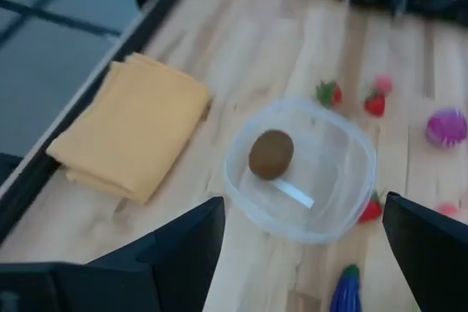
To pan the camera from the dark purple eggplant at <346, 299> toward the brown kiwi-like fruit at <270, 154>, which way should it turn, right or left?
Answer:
left
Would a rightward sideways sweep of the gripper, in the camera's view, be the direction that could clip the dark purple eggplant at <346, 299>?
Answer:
yes
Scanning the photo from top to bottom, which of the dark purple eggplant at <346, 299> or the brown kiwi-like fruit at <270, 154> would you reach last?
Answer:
the dark purple eggplant
